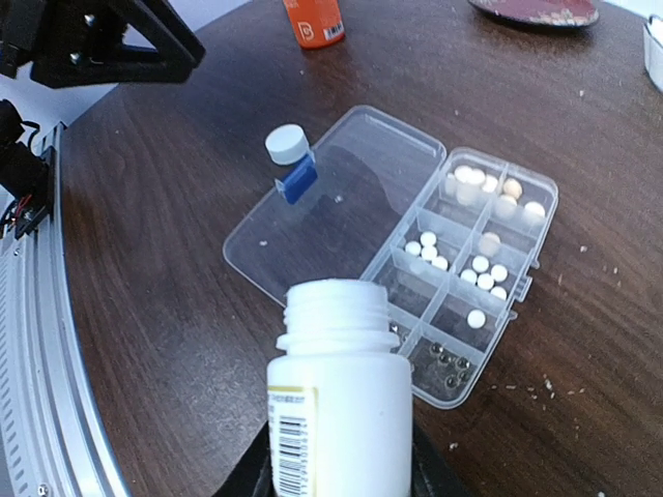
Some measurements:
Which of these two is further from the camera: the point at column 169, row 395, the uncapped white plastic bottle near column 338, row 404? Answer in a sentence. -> The point at column 169, row 395 is farther.
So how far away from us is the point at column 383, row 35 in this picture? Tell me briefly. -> Close to 31.9 cm.
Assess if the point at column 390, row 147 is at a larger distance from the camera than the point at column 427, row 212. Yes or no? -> yes
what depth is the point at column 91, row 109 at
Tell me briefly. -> About 45.8 cm from the camera.
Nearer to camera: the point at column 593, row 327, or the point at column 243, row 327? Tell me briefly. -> Closer: the point at column 593, row 327
